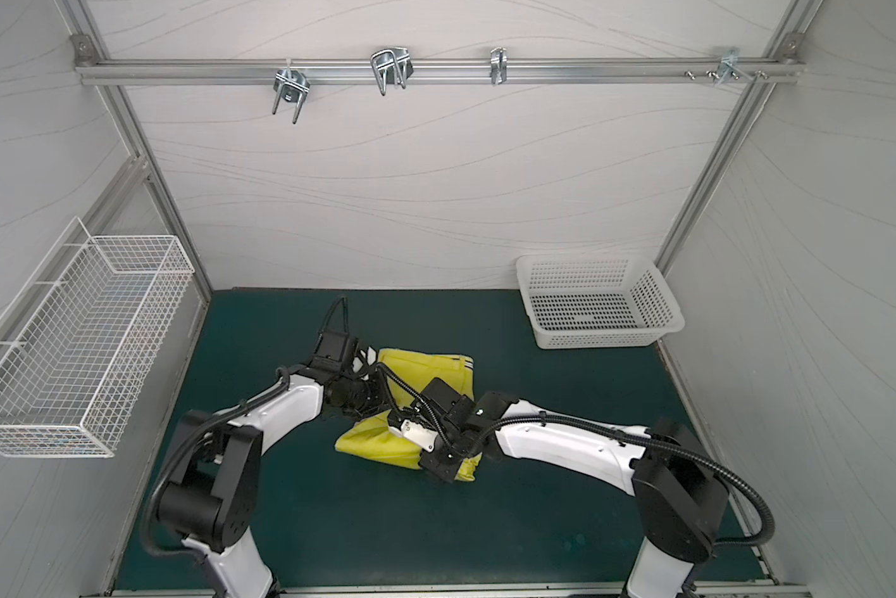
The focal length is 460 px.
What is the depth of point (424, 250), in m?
1.165
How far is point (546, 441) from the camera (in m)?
0.554
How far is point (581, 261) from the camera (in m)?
1.193
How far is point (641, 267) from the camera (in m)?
1.180
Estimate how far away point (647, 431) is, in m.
0.507
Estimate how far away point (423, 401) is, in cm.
67.7
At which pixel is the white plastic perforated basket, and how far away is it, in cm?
(612, 300), 122.0 cm
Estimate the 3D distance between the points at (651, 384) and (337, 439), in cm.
72.9
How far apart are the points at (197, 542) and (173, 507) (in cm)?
5.6
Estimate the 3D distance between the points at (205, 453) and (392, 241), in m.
0.730
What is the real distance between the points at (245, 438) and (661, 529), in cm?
44.5
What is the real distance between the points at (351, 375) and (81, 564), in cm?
54.7
